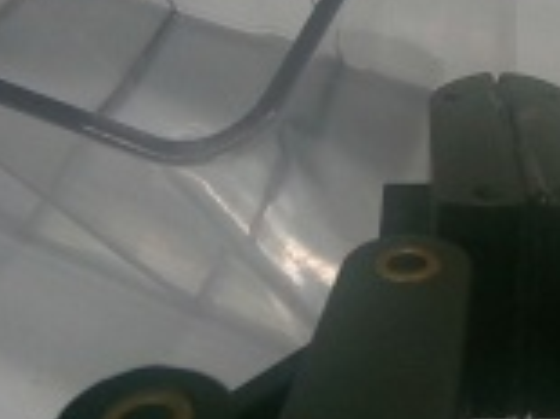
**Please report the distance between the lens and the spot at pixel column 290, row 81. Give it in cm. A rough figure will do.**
6 centimetres

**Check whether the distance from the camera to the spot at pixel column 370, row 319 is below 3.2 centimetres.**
No

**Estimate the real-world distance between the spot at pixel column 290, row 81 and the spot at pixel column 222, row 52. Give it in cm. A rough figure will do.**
12 centimetres

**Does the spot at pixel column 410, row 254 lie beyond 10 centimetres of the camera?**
No

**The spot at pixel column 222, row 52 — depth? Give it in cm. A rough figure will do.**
18 centimetres

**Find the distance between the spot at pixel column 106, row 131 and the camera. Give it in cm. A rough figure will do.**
6 centimetres

